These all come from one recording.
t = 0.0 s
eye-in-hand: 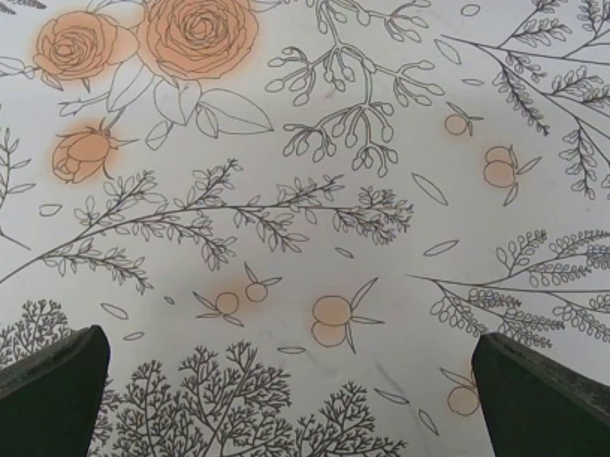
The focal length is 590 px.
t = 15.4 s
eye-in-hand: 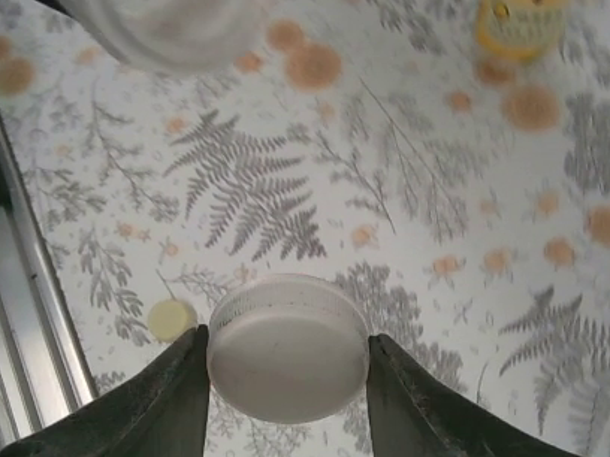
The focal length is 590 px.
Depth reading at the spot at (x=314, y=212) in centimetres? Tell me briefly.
Roughly 44.0 centimetres.

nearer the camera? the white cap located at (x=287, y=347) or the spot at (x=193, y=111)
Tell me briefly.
The white cap located at (x=287, y=347), it seems.

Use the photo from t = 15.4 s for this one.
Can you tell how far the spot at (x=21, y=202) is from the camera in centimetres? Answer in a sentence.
That's 47.5 centimetres.

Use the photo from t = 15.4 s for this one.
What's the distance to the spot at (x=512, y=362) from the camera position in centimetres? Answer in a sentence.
It's 38.2 centimetres away.

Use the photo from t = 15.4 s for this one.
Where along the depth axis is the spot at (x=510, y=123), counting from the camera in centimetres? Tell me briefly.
Maybe 44.9 centimetres.

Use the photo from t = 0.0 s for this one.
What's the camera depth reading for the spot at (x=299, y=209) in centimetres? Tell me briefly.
Looks like 17.8 centimetres.

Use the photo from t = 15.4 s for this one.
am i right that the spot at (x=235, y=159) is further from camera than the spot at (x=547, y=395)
yep

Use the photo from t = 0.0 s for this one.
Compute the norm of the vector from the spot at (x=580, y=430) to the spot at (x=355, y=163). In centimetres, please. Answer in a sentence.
It's about 10.7 centimetres.

